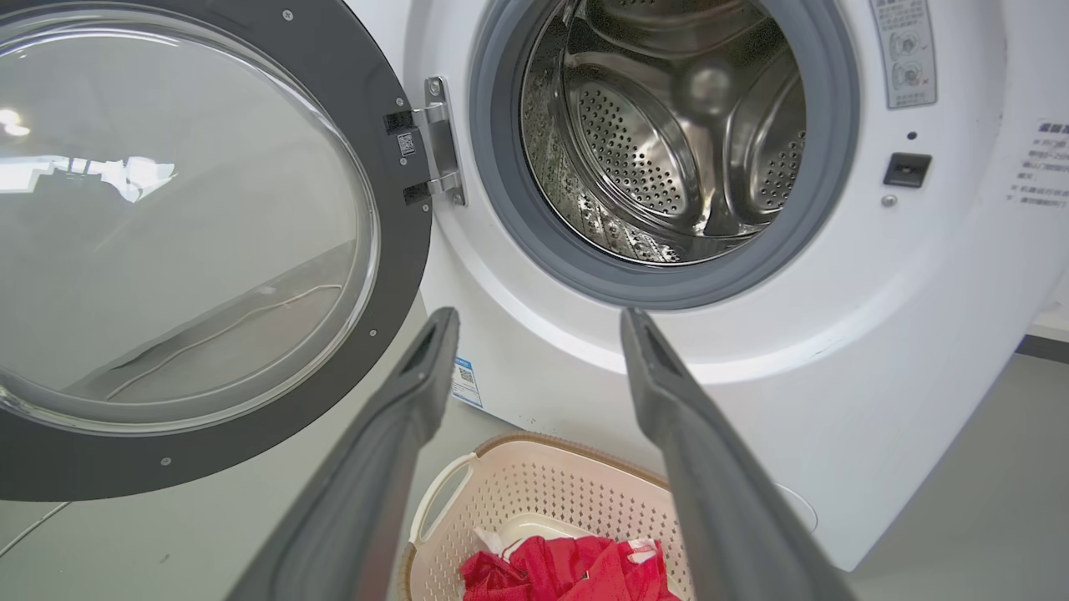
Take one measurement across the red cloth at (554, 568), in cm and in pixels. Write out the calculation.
Actual size ~ 24.6 cm
Edge pixels: (460, 568), (664, 568)
Size in pixels = 664 - 460 = 204 px
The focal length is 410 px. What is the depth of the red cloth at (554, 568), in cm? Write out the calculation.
Depth = focal length * actual size / size in pixels = 410 * 24.6 / 204 = 49.4 cm
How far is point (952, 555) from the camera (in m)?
0.492
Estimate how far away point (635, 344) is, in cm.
10.0
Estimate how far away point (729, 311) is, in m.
0.400
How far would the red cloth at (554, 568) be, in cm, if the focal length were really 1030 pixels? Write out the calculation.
Depth = focal length * actual size / size in pixels = 1030 * 24.6 / 204 = 124.2 cm
